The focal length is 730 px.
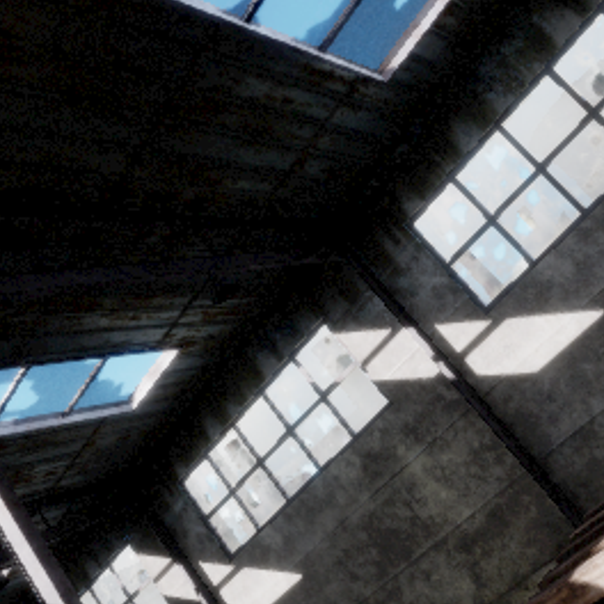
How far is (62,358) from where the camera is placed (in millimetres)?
11746

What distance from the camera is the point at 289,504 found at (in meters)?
14.7

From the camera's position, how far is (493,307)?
38.7 feet

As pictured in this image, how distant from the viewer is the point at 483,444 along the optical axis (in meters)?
12.1

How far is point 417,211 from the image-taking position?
40.6 ft

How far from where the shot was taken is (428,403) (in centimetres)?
1260

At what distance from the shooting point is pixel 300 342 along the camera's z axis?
1405cm

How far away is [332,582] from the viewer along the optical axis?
14235 millimetres

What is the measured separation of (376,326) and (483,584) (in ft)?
15.8

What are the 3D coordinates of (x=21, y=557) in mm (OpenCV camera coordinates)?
(-2153, 1984, 5832)

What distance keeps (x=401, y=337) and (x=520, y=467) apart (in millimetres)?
2945

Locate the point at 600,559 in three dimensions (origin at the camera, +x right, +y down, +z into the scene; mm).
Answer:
(2143, 1835, 5088)

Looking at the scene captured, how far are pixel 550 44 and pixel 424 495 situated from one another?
304 inches

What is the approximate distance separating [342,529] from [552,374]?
5.25 metres

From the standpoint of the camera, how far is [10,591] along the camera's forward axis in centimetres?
1894

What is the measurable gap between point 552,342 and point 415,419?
286cm

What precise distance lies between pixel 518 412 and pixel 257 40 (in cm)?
703

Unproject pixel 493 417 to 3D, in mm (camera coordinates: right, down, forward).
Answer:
(3172, 1896, 11825)
